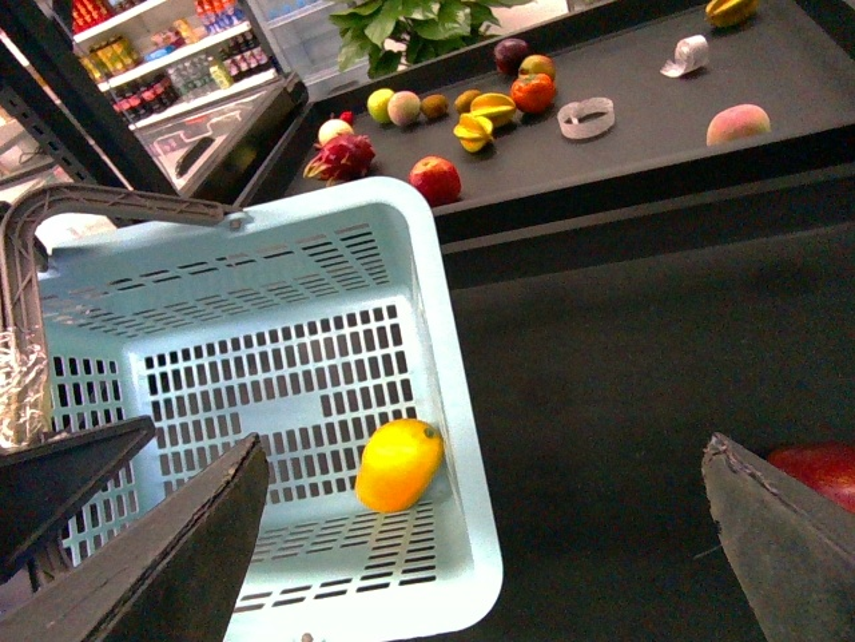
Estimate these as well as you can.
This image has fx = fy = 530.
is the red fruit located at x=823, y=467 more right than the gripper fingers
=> yes
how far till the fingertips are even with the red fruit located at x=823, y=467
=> about 0.227 m
